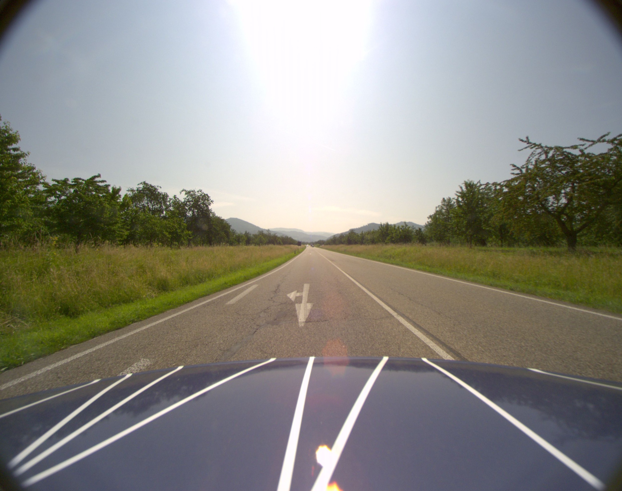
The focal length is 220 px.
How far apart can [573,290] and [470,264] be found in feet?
17.1

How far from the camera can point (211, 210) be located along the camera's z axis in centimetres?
3524

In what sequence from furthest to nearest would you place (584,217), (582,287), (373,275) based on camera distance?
(584,217)
(373,275)
(582,287)

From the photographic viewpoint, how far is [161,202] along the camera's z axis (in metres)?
36.2

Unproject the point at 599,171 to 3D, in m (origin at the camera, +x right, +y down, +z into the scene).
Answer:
(18.87, -5.02, 14.33)

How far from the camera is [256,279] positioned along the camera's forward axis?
11.2 m

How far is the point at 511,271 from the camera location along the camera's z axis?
9763 mm

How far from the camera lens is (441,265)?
1455 centimetres

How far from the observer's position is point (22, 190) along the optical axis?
10449 millimetres

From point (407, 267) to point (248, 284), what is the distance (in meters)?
10.8

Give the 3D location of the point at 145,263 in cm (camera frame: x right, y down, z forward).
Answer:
(-652, 61, 854)

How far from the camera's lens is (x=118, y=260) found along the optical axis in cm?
813

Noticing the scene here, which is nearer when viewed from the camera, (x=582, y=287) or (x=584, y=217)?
(x=582, y=287)

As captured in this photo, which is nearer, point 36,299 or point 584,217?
point 36,299

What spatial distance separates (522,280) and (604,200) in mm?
16240

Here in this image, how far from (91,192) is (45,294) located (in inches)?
529

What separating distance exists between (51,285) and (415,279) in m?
12.7

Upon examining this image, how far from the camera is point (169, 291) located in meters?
8.22

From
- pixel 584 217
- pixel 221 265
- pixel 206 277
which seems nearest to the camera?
pixel 206 277

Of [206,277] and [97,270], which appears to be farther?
[206,277]

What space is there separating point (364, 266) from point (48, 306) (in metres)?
15.2

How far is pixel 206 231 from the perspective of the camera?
33.6 m

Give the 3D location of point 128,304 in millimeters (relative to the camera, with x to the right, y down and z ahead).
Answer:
(-5452, 1694, 6501)
